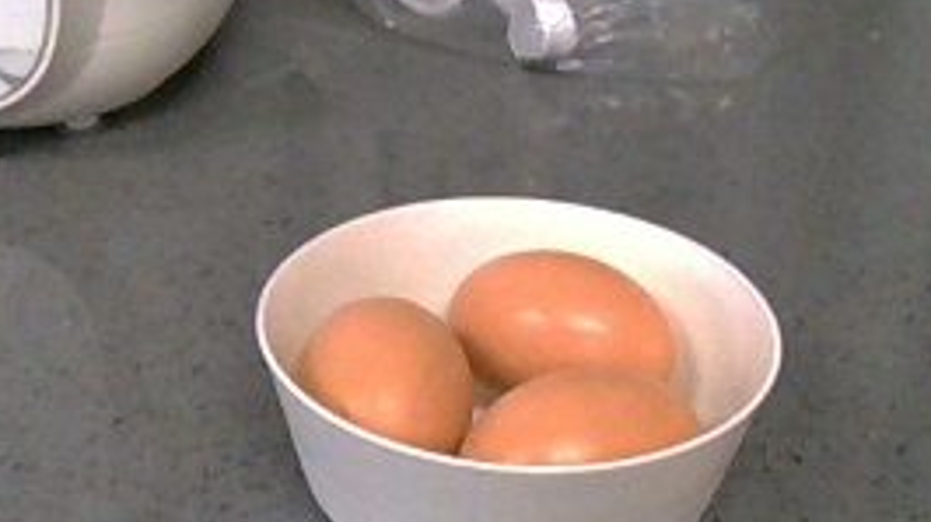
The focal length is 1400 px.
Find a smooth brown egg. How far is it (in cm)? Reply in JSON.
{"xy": [379, 366], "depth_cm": 31.2}
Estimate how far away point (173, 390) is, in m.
0.38
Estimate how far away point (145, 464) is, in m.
0.35
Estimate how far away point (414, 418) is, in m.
0.30
